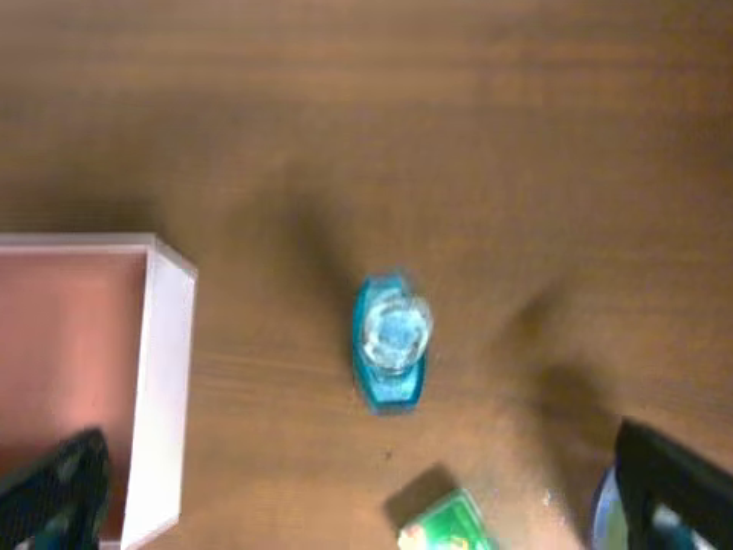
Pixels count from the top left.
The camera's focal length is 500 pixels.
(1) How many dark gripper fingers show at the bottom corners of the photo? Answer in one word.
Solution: Two
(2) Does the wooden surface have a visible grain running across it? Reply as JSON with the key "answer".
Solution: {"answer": "yes"}
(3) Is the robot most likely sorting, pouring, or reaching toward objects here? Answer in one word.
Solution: Reaching
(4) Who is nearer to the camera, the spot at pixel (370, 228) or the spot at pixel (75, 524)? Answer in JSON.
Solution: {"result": "spot at pixel (75, 524)"}
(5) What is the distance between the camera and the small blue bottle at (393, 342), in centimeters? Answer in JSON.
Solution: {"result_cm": 22.6}
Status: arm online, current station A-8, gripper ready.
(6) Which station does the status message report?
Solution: Station A-8
